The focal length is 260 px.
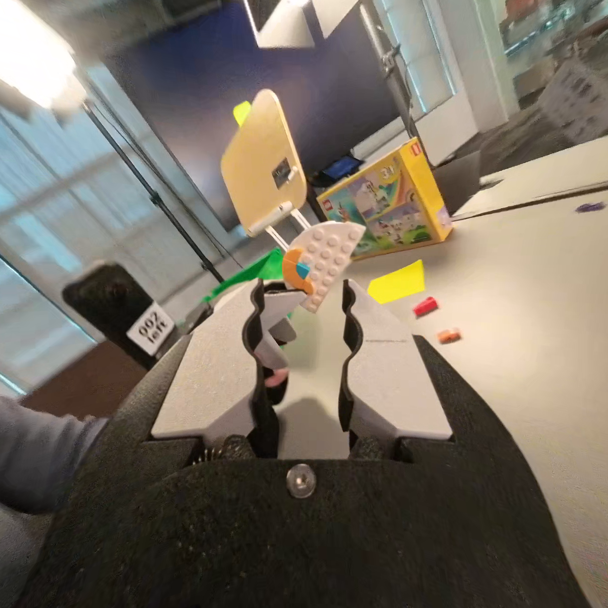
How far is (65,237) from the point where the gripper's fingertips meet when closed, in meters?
3.263

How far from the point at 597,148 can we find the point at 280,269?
49.2 cm

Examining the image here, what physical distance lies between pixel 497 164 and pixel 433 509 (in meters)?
3.525

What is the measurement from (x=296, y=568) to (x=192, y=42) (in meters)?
2.012

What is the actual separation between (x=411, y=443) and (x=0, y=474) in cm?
41.9

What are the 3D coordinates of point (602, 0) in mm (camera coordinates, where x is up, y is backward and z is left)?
(4469, -3760, -4399)

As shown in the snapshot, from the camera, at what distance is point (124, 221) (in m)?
2.570

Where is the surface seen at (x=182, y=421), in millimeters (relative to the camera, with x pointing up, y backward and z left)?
(-30, -65, 31)

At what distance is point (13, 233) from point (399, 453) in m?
3.504

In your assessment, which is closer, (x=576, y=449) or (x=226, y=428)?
(x=226, y=428)

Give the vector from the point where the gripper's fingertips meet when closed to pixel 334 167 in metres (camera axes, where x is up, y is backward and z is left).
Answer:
(0.888, -1.538, -0.201)

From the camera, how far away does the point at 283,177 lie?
577 millimetres

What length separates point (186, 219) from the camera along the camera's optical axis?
9.060 feet

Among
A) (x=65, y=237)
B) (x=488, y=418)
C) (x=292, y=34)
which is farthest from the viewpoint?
(x=65, y=237)

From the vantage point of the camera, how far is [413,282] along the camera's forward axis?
1.069 ft

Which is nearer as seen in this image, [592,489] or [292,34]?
[592,489]

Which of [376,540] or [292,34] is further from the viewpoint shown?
[292,34]

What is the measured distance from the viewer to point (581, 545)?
9.8 cm

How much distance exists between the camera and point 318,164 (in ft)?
5.501

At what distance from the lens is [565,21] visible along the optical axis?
376.3 cm

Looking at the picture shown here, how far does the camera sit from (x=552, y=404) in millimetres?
140

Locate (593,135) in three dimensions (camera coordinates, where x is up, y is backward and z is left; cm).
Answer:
(101.5, -153.8, -174.8)

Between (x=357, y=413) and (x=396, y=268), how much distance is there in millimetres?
354

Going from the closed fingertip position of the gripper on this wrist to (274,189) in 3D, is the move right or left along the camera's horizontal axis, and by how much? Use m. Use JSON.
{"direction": "left", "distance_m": 0.072}

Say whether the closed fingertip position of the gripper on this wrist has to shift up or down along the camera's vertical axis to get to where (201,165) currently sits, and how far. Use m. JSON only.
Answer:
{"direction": "up", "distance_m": 0.775}

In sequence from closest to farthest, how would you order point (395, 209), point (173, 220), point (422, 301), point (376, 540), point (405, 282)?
point (376, 540) < point (422, 301) < point (405, 282) < point (395, 209) < point (173, 220)

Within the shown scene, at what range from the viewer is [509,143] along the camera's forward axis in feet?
9.622
